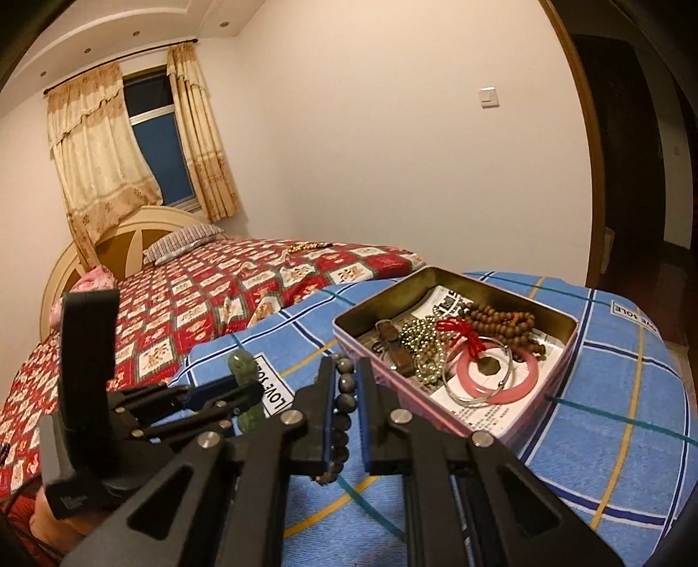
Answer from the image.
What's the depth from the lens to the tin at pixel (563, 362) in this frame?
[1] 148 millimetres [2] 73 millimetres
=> 1
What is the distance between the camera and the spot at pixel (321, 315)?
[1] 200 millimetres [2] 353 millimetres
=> 2
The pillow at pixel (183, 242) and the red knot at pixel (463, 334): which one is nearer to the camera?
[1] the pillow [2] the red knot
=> 2
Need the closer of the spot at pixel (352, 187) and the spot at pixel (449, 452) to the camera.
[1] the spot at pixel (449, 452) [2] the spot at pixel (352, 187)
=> 1
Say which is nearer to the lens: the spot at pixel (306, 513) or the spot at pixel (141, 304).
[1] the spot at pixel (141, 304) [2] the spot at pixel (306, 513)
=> 2
